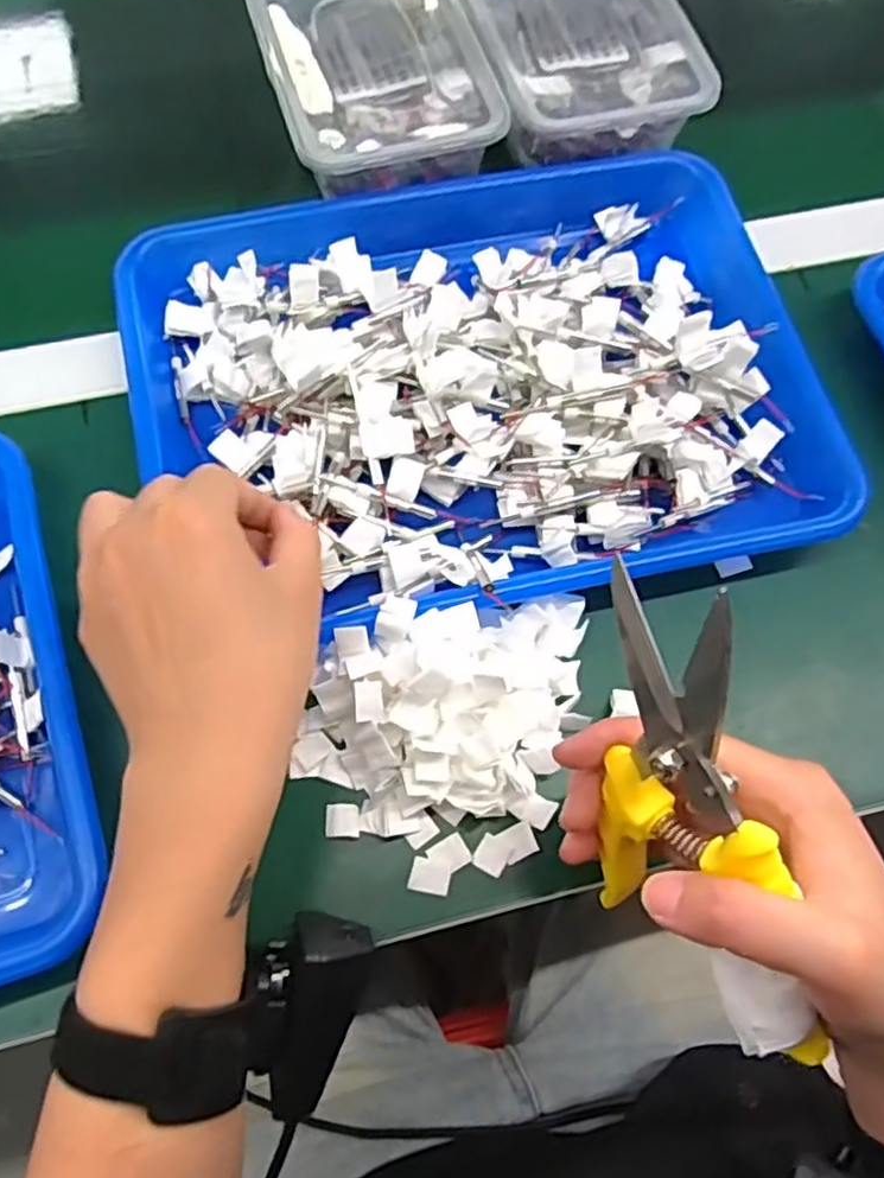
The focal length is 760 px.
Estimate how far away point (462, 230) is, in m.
0.37
